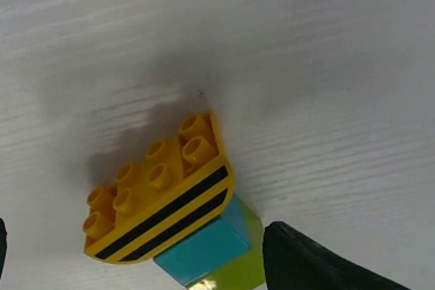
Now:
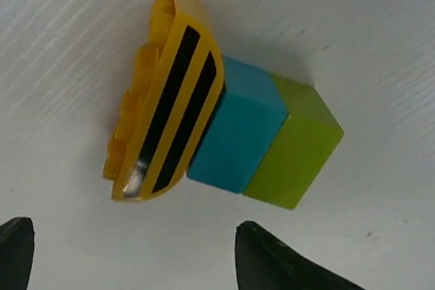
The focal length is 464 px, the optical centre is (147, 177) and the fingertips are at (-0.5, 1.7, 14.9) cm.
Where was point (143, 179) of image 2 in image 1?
[119, 249]
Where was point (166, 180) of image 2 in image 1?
[136, 256]
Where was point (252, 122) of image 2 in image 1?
[223, 243]
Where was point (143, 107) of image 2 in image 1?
[156, 201]
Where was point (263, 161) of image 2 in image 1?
[213, 271]
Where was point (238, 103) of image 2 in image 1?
[221, 227]
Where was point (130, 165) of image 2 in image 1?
[117, 235]
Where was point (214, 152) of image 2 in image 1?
[184, 251]
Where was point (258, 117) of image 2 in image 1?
[228, 242]
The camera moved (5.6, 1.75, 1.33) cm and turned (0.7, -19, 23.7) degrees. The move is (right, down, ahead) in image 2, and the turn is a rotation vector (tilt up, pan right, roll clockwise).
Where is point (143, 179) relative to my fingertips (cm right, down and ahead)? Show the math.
In image 1: (119, 249)
Lens distortion: small
Corrected for the turn = (119, 249) rotated by (-0.7, 19, -23.7) degrees = (307, 231)
Disparity in x = 307 - 143 = 164 px
Pixels from centre = 307 - 147 = 160 px
Depth = (focal length * move right - pixels from centre * move ahead) / disparity = (464 * 5.6 - 160 * 1.33) / 164 = (2598.4 - 212.8) / 164 = 2385.6 / 164 = 14.5 cm
Right of the camera = (x - centre x) * depth / focal length = (143 - 147) * 14.5 / 464 = -0.1 cm
Down from the camera = (y - centre y) * depth / focal length = (179 - 177) * 14.5 / 464 = 0.1 cm
From the fingertips = (right, down, depth) - fingertips = (-0.1, 0.1, 14.5) - (-0.5, 1.7, 14.9) = (0.4, -1.6, -0.4) cm
Is that point where the fingertips would close? maybe
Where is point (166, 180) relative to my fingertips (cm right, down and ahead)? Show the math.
In image 1: (136, 256)
Lens distortion: small
Corrected for the turn = (136, 256) rotated by (-0.7, 19, -23.7) degrees = (327, 231)
Disparity in x = 327 - 166 = 161 px
Pixels from centre = 327 - 147 = 180 px
Depth = (focal length * move right - pixels from centre * move ahead) / disparity = (464 * 5.6 - 180 * 1.33) / 161 = (2598.4 - 239.4) / 161 = 2359 / 161 = 14.7 cm
Right of the camera = (x - centre x) * depth / focal length = (166 - 147) * 14.7 / 464 = 0.6 cm
Down from the camera = (y - centre y) * depth / focal length = (180 - 177) * 14.7 / 464 = 0.1 cm
From the fingertips = (right, down, depth) - fingertips = (0.6, 0.1, 14.7) - (-0.5, 1.7, 14.9) = (1.1, -1.6, -0.2) cm
Is that point where the fingertips would close? maybe
